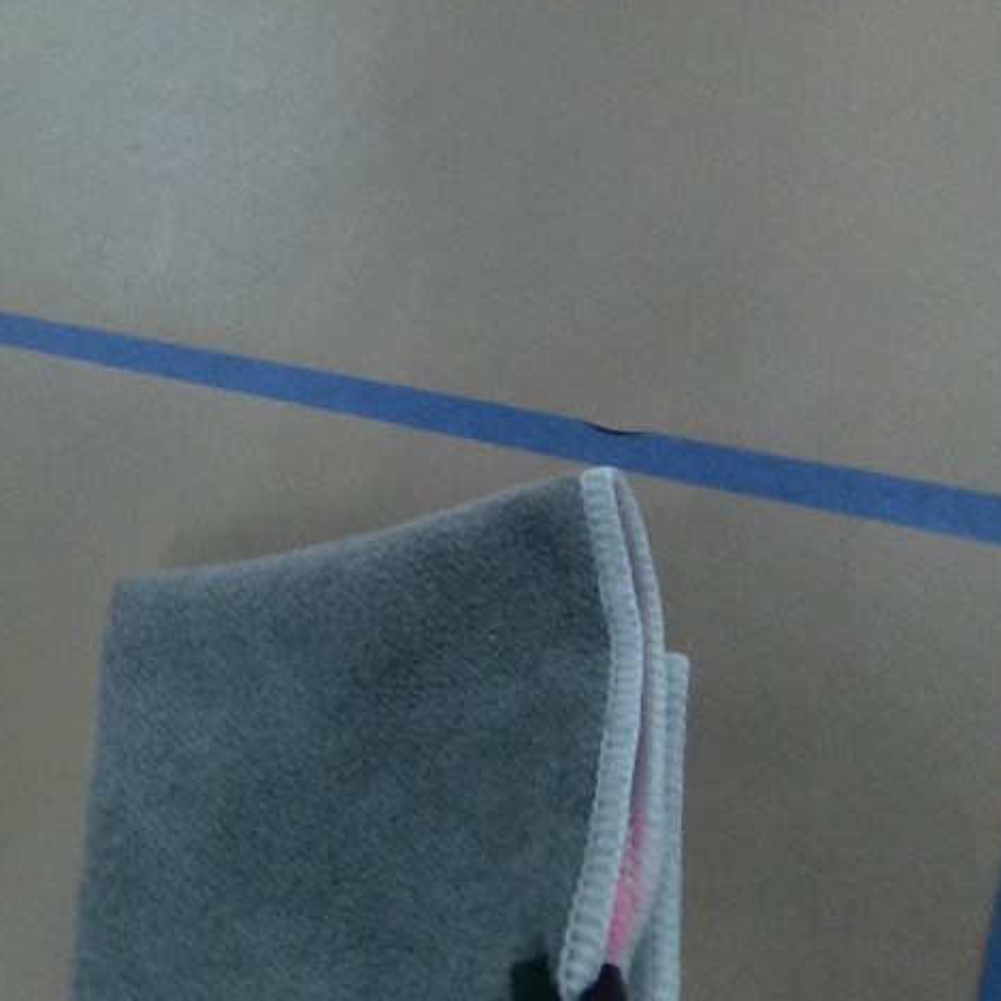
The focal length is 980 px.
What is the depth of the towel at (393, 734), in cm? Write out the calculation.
Real span: about 13.1 cm
Opposite edges: (96, 734), (682, 734)
Span in the image = 682 - 96 = 586 px
Distance from the camera = focal length * real span / span in the image = 980 * 13.1 / 586 = 21.9 cm
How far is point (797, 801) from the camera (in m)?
0.189
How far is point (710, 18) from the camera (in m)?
0.256
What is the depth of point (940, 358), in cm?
20.9
